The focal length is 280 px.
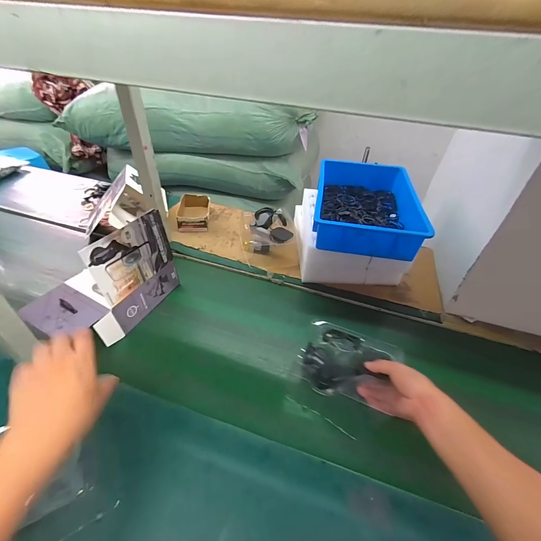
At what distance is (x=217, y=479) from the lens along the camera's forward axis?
48.2cm

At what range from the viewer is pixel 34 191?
1.35 meters

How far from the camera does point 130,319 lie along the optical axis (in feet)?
2.18

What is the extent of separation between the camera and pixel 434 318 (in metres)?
0.75

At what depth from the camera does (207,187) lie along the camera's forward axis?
1.85 meters

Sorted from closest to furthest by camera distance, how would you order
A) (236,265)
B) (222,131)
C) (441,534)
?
(441,534) → (236,265) → (222,131)

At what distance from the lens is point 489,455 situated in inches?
14.57

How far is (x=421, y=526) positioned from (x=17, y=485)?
52.0 centimetres

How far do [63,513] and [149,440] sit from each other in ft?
0.44

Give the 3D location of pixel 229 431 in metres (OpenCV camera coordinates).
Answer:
(-0.075, 0.297, 0.526)

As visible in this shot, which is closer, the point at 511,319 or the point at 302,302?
the point at 302,302

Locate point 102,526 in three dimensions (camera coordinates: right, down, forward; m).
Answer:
(-0.247, 0.377, 0.420)

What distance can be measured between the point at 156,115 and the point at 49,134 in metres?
0.96

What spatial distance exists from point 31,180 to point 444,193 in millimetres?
1802

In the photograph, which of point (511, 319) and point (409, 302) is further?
point (511, 319)

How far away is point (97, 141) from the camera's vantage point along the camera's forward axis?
190.2 centimetres

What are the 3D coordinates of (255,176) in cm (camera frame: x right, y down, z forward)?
(-9.0, -58.3, 175.1)

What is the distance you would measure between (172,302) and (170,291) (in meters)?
0.03

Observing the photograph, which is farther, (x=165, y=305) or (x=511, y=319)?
(x=511, y=319)

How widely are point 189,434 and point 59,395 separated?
0.880 feet

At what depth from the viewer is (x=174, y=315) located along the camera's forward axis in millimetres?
734

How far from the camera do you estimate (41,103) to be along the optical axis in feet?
6.56

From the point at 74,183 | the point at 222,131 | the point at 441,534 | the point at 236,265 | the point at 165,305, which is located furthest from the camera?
the point at 222,131
